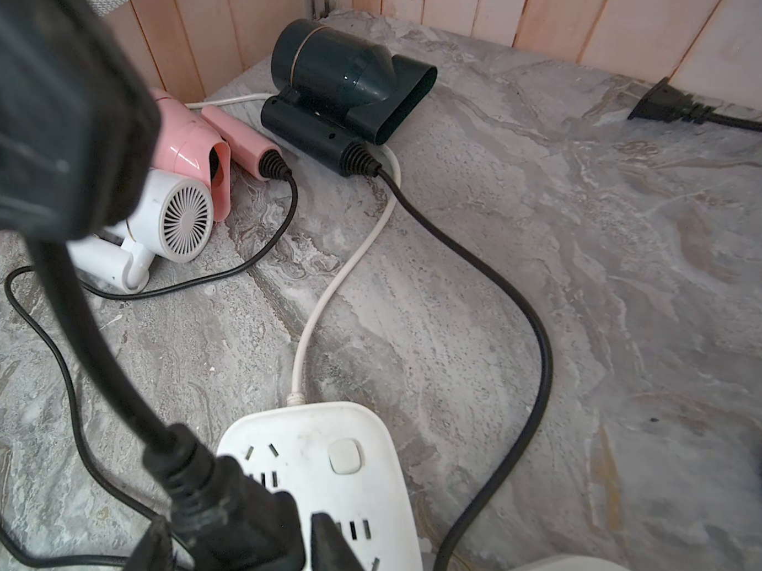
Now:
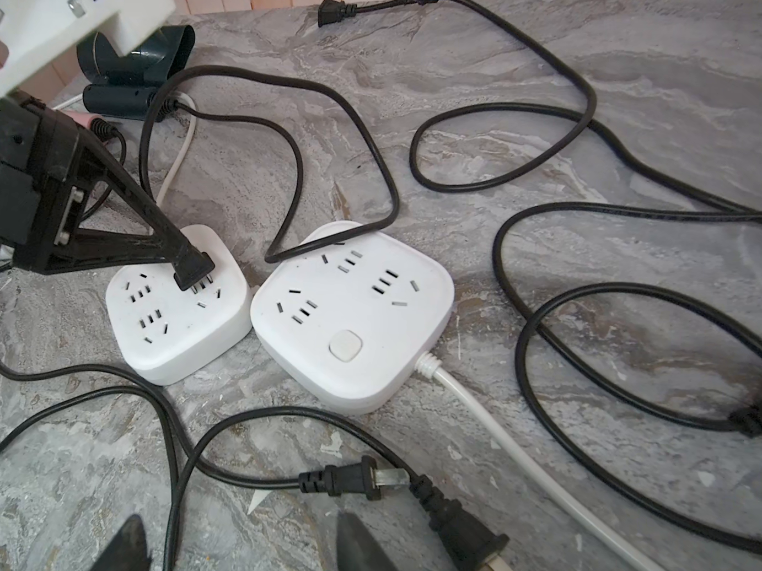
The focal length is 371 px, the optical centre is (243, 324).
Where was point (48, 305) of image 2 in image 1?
[150, 382]
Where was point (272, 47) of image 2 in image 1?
[538, 124]
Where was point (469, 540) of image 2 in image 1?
out of view
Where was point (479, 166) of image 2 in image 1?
out of view
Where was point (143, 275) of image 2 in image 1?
[274, 450]
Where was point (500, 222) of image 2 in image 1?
out of view
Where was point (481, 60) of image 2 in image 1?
out of view
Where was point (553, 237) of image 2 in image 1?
out of view
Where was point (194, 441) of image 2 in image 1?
out of view
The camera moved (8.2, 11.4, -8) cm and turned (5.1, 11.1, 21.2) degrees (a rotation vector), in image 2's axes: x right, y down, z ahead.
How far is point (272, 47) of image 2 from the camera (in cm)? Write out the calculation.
In image 1: (538, 124)
Lens distortion: small, but non-square pixels can throw off triangulation
Depth ~ 44.3 cm
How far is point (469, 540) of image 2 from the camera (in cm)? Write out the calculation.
In image 1: out of view, so can't triangulate
Depth ~ 15.8 cm
